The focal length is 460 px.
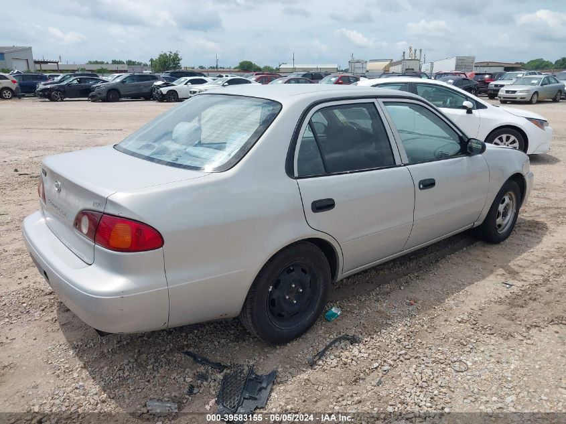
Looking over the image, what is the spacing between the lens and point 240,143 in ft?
9.57

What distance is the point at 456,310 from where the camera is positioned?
3648mm

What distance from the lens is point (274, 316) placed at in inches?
122

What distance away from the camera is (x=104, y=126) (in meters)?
14.5

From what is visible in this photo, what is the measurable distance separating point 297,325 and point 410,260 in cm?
184

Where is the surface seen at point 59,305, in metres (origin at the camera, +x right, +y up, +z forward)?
(-1.78, -0.74, 3.63)

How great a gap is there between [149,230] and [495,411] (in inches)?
86.2

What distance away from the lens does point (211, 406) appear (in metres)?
2.61

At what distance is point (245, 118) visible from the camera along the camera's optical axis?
3145 millimetres

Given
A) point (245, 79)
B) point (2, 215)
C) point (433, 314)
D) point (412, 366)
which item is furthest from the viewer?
point (245, 79)

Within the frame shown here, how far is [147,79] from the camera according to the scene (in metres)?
28.1

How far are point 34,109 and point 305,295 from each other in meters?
22.1

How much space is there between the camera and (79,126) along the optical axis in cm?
1475

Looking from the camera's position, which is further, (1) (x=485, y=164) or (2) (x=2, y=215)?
(2) (x=2, y=215)

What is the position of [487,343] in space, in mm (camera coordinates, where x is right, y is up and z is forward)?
(1451, -930, 3229)

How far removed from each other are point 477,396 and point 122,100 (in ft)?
98.5

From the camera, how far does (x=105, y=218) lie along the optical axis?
245cm

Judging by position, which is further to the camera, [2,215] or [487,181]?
[2,215]

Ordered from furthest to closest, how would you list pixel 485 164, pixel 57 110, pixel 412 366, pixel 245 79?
pixel 245 79 → pixel 57 110 → pixel 485 164 → pixel 412 366

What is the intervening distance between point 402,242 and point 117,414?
2.43m

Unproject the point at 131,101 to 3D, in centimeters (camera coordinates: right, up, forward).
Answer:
(-926, 676, 2789)

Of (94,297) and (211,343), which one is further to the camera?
(211,343)

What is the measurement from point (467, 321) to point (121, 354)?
2538mm
